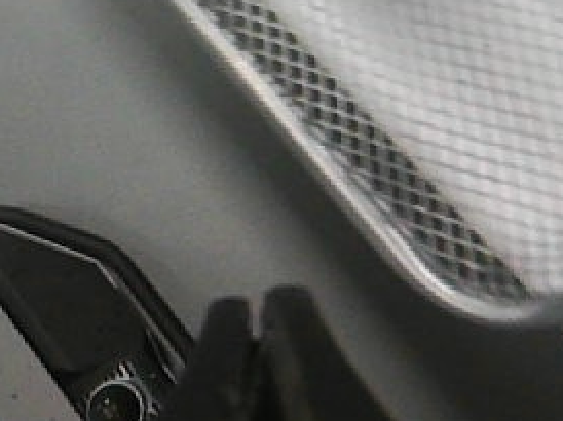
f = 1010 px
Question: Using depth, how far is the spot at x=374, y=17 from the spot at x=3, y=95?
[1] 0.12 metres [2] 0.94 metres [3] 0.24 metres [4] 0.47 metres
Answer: [2]

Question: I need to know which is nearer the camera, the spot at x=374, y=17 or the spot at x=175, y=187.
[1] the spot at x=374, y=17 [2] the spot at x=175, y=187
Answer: [1]

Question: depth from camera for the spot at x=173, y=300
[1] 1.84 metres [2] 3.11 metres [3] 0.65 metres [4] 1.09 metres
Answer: [4]

